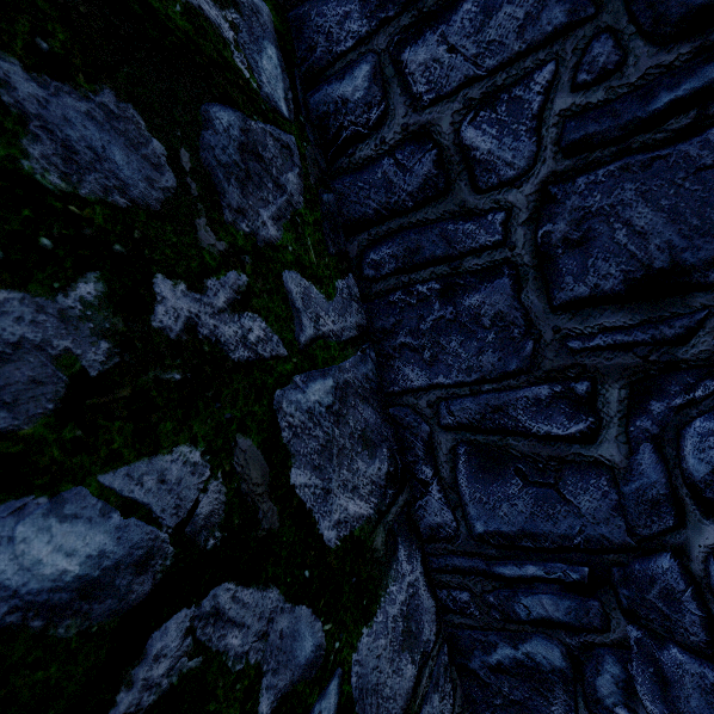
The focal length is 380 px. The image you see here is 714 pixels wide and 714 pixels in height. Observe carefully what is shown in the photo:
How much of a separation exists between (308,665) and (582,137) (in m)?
2.10

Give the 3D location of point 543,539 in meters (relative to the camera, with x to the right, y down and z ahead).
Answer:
(0.87, 0.85, 1.79)

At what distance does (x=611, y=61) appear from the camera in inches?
53.9

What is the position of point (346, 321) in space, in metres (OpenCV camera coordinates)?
(-0.05, -0.17, 1.86)

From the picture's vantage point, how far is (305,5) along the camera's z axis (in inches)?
73.6

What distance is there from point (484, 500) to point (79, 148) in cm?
204

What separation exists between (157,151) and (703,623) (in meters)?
2.48

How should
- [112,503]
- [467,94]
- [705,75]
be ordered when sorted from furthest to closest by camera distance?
[467,94] > [705,75] > [112,503]

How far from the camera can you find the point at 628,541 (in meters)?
1.63

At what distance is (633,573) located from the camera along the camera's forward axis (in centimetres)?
161

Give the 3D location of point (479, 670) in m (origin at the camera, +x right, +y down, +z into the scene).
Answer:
(0.67, 1.71, 2.09)

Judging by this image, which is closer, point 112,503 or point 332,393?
point 112,503

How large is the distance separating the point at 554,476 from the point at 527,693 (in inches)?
48.2

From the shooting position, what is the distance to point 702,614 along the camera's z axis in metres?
1.43

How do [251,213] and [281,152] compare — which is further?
[281,152]

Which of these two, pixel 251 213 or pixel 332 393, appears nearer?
pixel 251 213

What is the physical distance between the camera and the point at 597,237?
1.48 metres

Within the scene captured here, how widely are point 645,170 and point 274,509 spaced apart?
1.76 metres

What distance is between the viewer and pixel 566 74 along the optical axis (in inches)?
56.6

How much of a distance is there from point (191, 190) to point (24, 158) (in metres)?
0.43

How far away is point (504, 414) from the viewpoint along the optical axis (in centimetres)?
177

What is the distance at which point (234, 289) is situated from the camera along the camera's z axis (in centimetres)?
127

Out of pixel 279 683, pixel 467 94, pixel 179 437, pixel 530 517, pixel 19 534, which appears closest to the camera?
pixel 19 534
